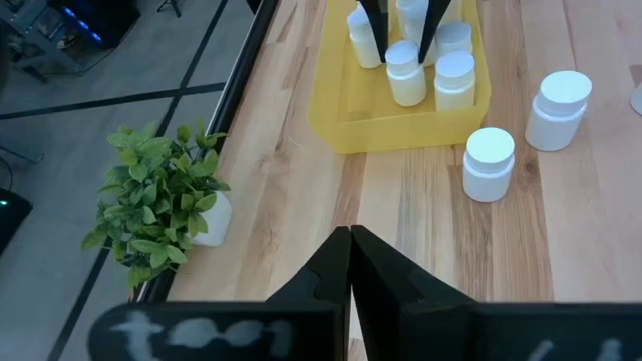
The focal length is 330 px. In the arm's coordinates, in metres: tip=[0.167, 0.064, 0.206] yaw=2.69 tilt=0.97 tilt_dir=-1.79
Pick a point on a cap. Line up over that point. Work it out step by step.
Cap: pixel (563, 96)
Going straight down, the gripper lands at: (419, 335)
Error right in the picture ≈ 0.149 m
Error up in the picture ≈ 0.159 m
Picture right, in the arm's axes = (cos(yaw), sin(yaw)) = (cos(2.69), sin(2.69)) = (-0.900, 0.436)
Picture up, in the arm's axes = (-sin(yaw), cos(yaw)) = (-0.436, -0.900)
Move = error right × picture right + error up × picture up = 0.149 × (-0.900, 0.436) + 0.159 × (-0.436, -0.900) = (-0.203, -0.078) m
New position = tip + move = (0.167, 0.064) + (-0.203, -0.078) = (-0.036, -0.014) m
Distance to move = √((-0.203)² + (-0.078)²) = 0.217 m
Lined up before moving (within 0.02 m)? 0.217 ≥ 0.02, so no
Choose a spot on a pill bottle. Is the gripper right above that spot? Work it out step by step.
Pill bottle: pixel (455, 80)
Going straight down, the gripper lands at: (419, 335)
Error right in the picture ≈ 0.076 m
Error up in the picture ≈ 0.210 m
Picture right, in the arm's axes = (cos(yaw), sin(yaw)) = (cos(2.69), sin(2.69)) = (-0.900, 0.436)
Picture up, in the arm's axes = (-sin(yaw), cos(yaw)) = (-0.436, -0.900)
Move = error right × picture right + error up × picture up = 0.076 × (-0.900, 0.436) + 0.210 × (-0.436, -0.900) = (-0.160, -0.156) m
New position = tip + move = (0.167, 0.064) + (-0.160, -0.156) = (0.007, -0.092) m
Distance to move = √((-0.160)² + (-0.156)²) = 0.223 m
Lined up (within 0.02 m)? 0.223 ≥ 0.02, so no
